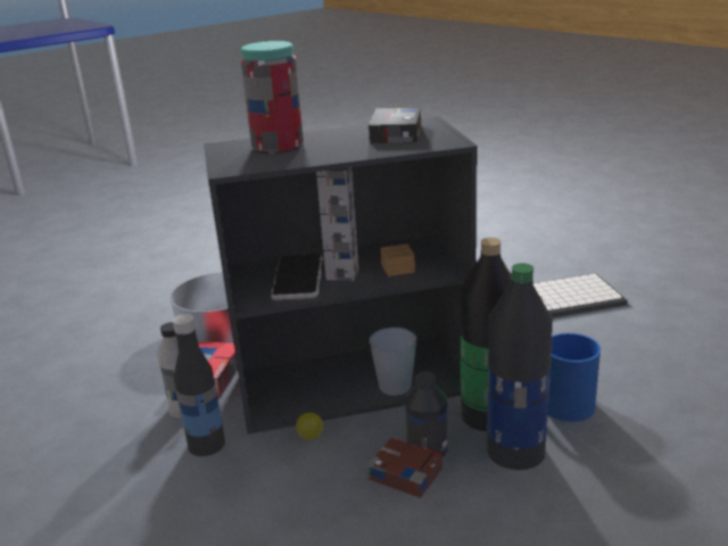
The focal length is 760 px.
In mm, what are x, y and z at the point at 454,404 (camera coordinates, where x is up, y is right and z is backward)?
(-221, 152, -1279)

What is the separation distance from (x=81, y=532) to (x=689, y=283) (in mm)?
1263

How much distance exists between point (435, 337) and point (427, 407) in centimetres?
35.4

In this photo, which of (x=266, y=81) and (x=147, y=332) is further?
(x=147, y=332)

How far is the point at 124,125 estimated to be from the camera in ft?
8.334

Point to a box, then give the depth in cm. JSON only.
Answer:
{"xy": [338, 223], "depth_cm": 117.9}

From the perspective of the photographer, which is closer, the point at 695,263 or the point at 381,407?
the point at 381,407

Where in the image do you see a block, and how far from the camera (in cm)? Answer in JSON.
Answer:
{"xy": [397, 259], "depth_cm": 121.9}

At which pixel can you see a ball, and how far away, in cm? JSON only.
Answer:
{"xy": [309, 425], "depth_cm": 119.2}

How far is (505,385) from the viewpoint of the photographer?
3.502ft

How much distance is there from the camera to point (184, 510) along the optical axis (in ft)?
3.576

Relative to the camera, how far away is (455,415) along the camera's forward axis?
1251mm

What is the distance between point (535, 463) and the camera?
1125 millimetres

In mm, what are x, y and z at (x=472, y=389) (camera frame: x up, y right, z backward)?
(-181, 169, -1186)

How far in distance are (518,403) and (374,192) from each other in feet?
1.454

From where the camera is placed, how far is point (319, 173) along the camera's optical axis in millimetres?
1149

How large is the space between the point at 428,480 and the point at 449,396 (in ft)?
0.741

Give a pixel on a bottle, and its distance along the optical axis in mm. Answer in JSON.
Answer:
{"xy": [197, 393], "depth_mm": 1144}

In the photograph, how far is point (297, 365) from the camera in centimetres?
139.9

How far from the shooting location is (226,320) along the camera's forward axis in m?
1.444

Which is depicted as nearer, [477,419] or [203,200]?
[477,419]
